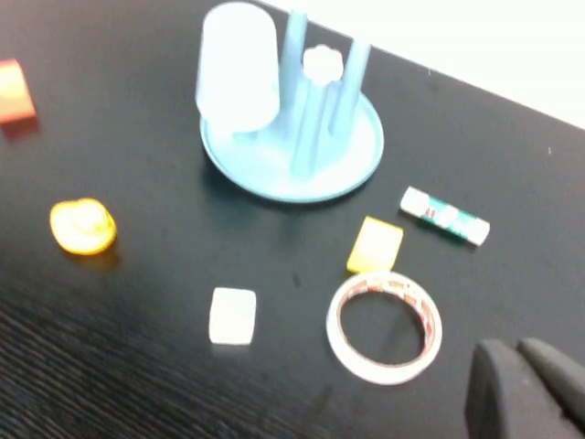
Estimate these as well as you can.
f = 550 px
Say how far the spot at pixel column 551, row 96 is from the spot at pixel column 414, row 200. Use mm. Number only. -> 255
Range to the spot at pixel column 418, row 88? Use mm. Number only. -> 655
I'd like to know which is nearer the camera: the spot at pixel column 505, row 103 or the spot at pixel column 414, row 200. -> spot at pixel column 414, row 200
